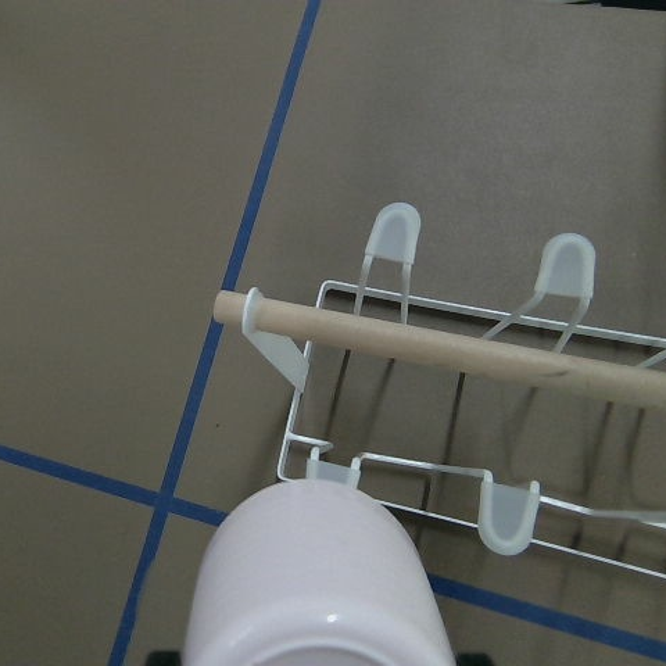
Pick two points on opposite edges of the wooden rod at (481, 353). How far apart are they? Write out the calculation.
Real size ~ 1.3 cm
Edges: (478, 375), (484, 340)
Size in the image = sqrt((484 - 478)**2 + (375 - 340)**2) = 36 px
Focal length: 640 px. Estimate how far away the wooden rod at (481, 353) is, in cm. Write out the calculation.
Distance = focal length * real size / size in the image = 640 * 1.3 / 36 = 23.1 cm
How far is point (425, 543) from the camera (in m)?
0.38
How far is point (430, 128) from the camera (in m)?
0.44
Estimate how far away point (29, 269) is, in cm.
48.2
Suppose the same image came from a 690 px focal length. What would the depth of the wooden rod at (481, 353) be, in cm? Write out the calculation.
Distance = focal length * real size / size in the image = 690 * 1.3 / 36 = 24.9 cm
